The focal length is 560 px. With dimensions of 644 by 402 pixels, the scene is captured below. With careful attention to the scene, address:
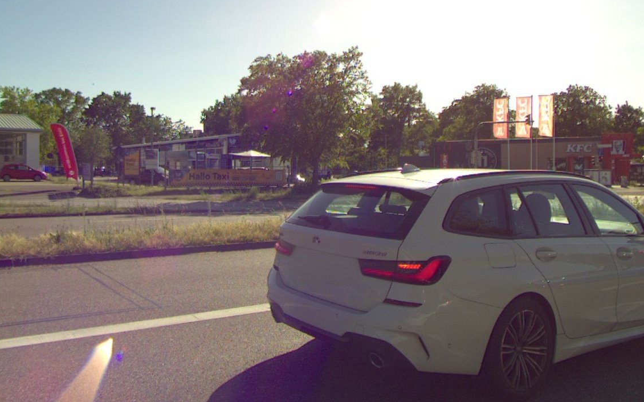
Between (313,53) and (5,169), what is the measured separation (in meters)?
29.7

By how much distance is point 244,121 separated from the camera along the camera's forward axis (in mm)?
33272

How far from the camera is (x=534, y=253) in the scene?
13.3 ft

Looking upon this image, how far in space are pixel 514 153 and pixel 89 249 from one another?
7727cm

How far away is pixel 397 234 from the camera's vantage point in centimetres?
352

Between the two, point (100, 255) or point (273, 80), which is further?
point (273, 80)

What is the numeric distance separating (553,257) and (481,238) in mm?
662

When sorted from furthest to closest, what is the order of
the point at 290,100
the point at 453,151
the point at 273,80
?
1. the point at 453,151
2. the point at 290,100
3. the point at 273,80

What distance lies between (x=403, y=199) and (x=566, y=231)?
152 centimetres

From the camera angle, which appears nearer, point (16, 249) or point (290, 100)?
point (16, 249)

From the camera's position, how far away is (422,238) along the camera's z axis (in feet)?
11.7

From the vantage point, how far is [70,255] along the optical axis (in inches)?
316

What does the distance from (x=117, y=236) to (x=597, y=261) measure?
22.7 feet

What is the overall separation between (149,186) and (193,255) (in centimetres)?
2444

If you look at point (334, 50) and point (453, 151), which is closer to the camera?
point (334, 50)

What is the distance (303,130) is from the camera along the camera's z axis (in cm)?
3250

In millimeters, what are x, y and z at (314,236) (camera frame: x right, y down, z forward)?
(-61, 229, 3874)

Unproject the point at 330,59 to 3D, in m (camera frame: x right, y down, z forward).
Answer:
(0.44, -7.91, 32.60)

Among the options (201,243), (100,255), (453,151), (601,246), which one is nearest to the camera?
(601,246)

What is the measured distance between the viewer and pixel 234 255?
28.9ft

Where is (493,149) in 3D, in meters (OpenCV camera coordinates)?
(22.88, -6.87, 79.95)

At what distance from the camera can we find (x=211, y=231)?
995 centimetres

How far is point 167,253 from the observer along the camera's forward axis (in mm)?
8855
